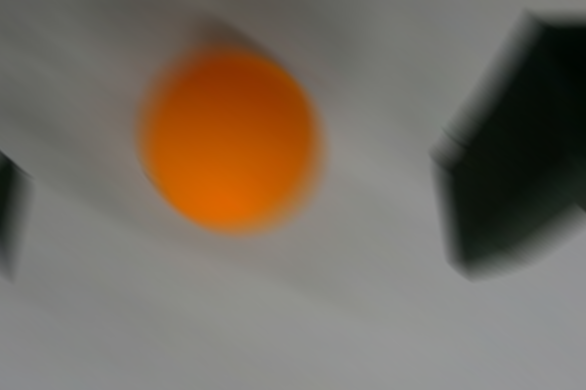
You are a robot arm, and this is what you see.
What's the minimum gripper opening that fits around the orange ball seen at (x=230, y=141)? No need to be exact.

About 39 mm.

